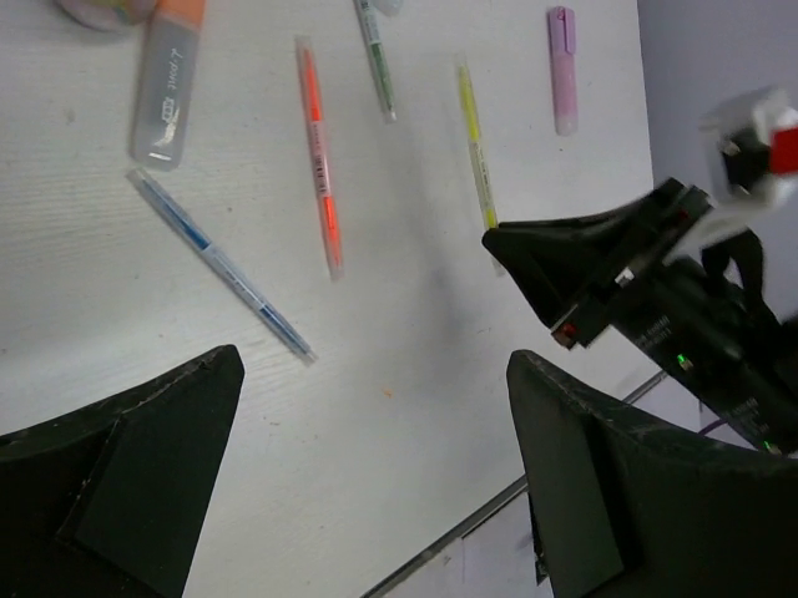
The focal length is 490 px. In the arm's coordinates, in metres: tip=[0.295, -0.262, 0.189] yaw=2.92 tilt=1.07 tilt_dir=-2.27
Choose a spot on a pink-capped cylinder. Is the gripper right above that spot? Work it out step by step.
Pink-capped cylinder: at (561, 31)
Where the gripper would land: (193, 333)
Error right in the image ≈ 0.326 m
Error up in the image ≈ 0.275 m
Image right, in the arm's axes = (cos(yaw), sin(yaw)) = (cos(2.92), sin(2.92)) = (-0.976, 0.220)
Image up, in the arm's axes = (-sin(yaw), cos(yaw)) = (-0.220, -0.976)
Move = error right × image right + error up × image up = 0.326 × (-0.976, 0.220) + 0.275 × (-0.220, -0.976) = (-0.379, -0.197) m
Target = tip + move = (0.295, -0.262) + (-0.379, -0.197) = (-0.084, -0.459) m
Distance to move = √((-0.379)² + (-0.197)²) = 0.427 m
Lined up (within 0.02 m)? 0.427 ≥ 0.02, so no
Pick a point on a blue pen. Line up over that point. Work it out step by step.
Blue pen: at (156, 196)
Where the gripper would land: (193, 333)
Error right in the image ≈ -0.022 m
Error up in the image ≈ 0.075 m
Image right, in the arm's axes = (cos(yaw), sin(yaw)) = (cos(2.92), sin(2.92)) = (-0.976, 0.220)
Image up, in the arm's axes = (-sin(yaw), cos(yaw)) = (-0.220, -0.976)
Move = error right × image right + error up × image up = -0.022 × (-0.976, 0.220) + 0.075 × (-0.220, -0.976) = (0.005, -0.078) m
Target = tip + move = (0.295, -0.262) + (0.005, -0.078) = (0.300, -0.340) m
Distance to move = √(0.005² + (-0.078)²) = 0.078 m
Lined up already (within 0.02 m)? 0.078 ≥ 0.02, so no
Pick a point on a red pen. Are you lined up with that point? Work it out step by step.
Red pen: at (314, 115)
Where the gripper would land: (193, 333)
Error right in the image ≈ 0.071 m
Error up in the image ≈ 0.138 m
Image right, in the arm's axes = (cos(yaw), sin(yaw)) = (cos(2.92), sin(2.92)) = (-0.976, 0.220)
Image up, in the arm's axes = (-sin(yaw), cos(yaw)) = (-0.220, -0.976)
Move = error right × image right + error up × image up = 0.071 × (-0.976, 0.220) + 0.138 × (-0.220, -0.976) = (-0.100, -0.119) m
Target = tip + move = (0.295, -0.262) + (-0.100, -0.119) = (0.195, -0.381) m
Distance to move = √((-0.100)² + (-0.119)²) = 0.155 m
Lined up (within 0.02 m)? 0.155 ≥ 0.02, so no
